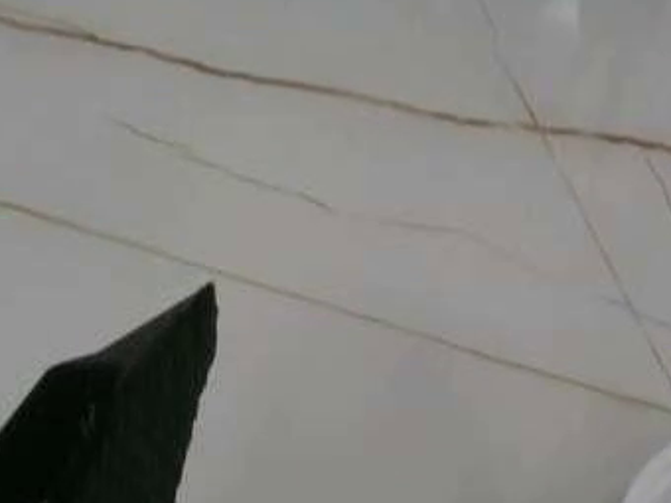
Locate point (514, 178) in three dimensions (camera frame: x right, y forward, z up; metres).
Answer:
(0.079, 0.273, 0.024)

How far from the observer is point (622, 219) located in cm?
25.6

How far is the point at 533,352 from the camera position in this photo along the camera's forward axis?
21.9cm

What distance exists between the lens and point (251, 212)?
0.27 m

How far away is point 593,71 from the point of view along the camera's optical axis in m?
0.32

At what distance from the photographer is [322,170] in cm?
28.2

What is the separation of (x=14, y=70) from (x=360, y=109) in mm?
170

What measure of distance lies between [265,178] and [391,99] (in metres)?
0.07

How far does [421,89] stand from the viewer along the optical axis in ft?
1.03

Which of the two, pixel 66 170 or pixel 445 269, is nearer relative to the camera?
pixel 445 269

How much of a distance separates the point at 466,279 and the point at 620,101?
12.8cm

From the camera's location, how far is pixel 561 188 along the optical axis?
0.882ft

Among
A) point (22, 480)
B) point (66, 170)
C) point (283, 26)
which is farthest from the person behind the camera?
point (283, 26)

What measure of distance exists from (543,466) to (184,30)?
0.831 ft

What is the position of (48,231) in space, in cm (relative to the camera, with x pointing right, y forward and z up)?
(-11.2, 26.7, 0.5)

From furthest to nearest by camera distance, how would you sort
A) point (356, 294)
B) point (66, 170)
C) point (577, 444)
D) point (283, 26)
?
point (283, 26) → point (66, 170) → point (356, 294) → point (577, 444)

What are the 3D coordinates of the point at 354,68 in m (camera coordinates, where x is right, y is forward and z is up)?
(0.011, 0.327, 0.069)

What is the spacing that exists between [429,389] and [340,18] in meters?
0.19

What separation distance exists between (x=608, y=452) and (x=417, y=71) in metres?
0.18

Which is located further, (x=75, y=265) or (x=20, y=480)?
(x=75, y=265)

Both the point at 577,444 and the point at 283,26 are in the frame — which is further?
the point at 283,26

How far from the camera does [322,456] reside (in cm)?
20.1

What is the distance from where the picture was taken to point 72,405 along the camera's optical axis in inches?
3.44
